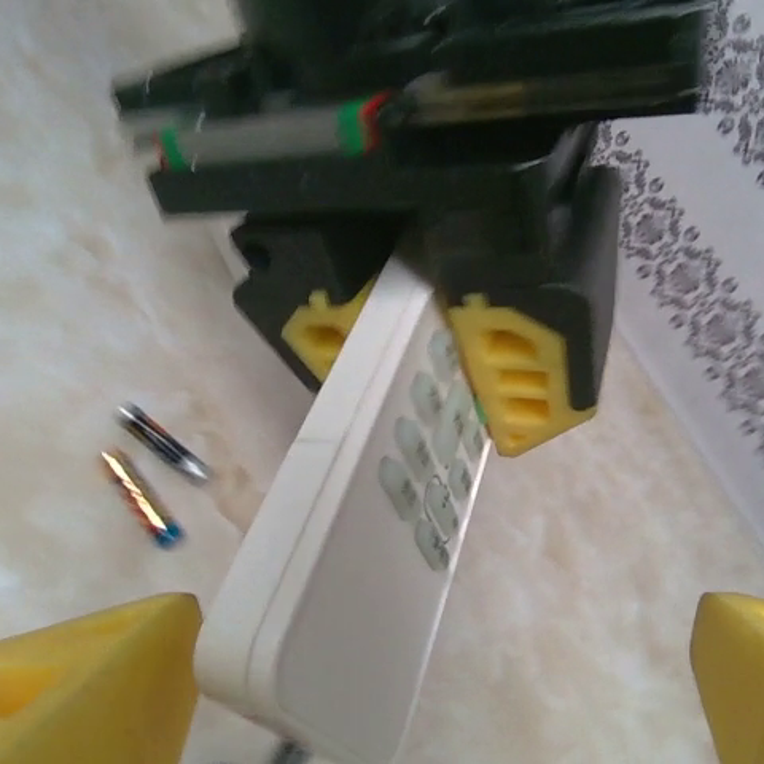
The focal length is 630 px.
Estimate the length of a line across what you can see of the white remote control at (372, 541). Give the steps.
Real size ≈ 7.0 cm
Edge pixels: (277, 732), (460, 365)
Size in pixels = √((460 − 277)² + (732 − 365)²) = 410 px
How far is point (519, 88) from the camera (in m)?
0.083
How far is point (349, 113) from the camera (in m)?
0.090
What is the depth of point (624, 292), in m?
0.638
